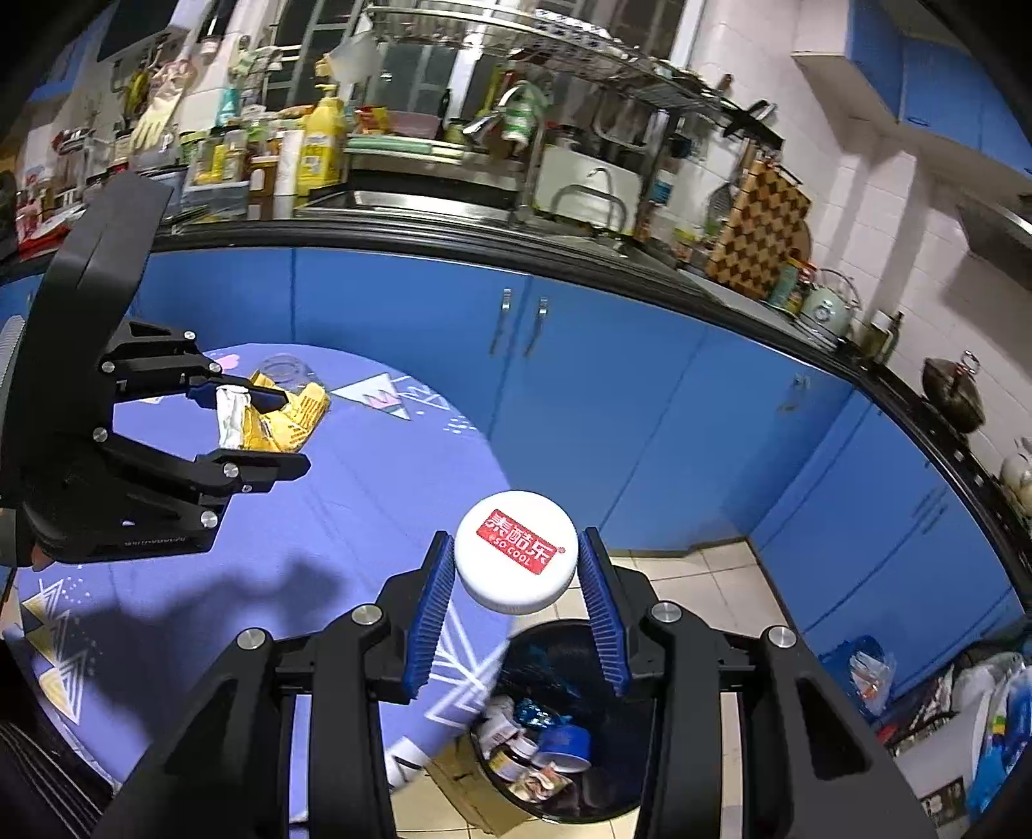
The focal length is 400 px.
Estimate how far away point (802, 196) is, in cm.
83.8
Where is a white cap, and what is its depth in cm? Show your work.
Pixel: (517, 540)
Endpoints: (516, 490), (516, 614)
Span in the image = 614 - 490 = 124 px
True span ≈ 3.9 cm
Distance = focal length · true span / span in the image = 400 · 3.9 / 124 = 12.6 cm
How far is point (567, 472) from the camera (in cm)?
88.6
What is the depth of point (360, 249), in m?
0.512
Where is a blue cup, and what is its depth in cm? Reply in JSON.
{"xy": [564, 747], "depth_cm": 39.9}
